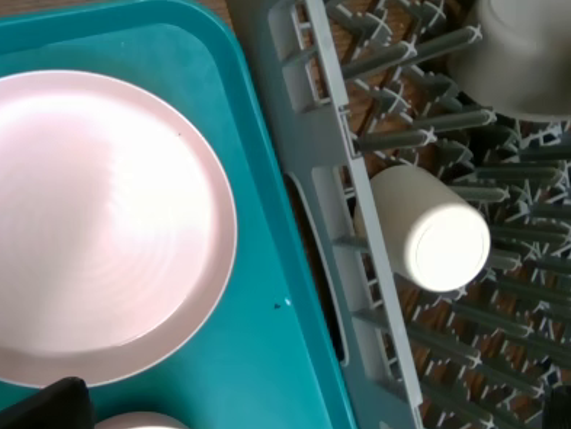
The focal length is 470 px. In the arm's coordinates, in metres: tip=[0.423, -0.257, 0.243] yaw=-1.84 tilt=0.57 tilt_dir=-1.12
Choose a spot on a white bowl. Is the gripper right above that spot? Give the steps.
White bowl: pixel (58, 223)
Spot straight below the gripper: (159, 255)
Error right in the picture ≈ -0.059 m
Error up in the picture ≈ 0.022 m
Picture right, in the arm's axes = (cos(yaw), sin(yaw)) = (cos(-1.84), sin(-1.84)) = (-0.266, -0.964)
Picture up, in the arm's axes = (-sin(yaw), cos(yaw)) = (0.964, -0.266)
Move = error right × picture right + error up × picture up = -0.059 × (-0.266, -0.964) + 0.022 × (0.964, -0.266) = (0.037, 0.051) m
Target = tip + move = (0.423, -0.257) + (0.037, 0.051) = (0.460, -0.206) m
Length of the move = √(0.037² + 0.051²) = 0.063 m
Lined up (within 0.02 m)? 0.063 ≥ 0.02, so no
